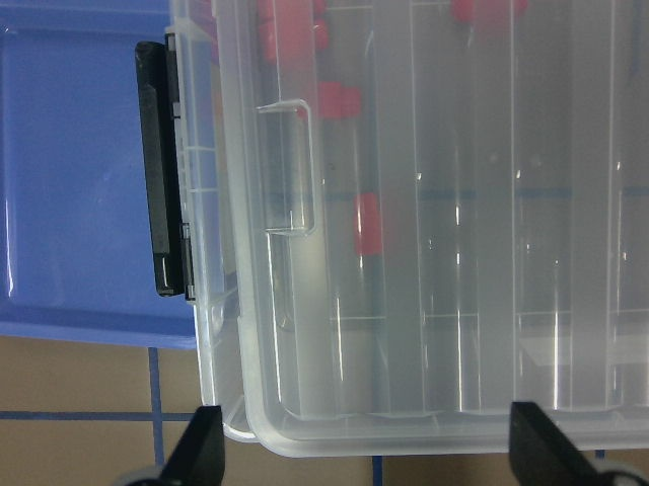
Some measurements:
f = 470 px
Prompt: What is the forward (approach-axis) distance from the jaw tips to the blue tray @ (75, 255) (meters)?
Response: About 0.330m along the axis.

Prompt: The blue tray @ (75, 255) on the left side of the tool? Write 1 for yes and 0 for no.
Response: 1

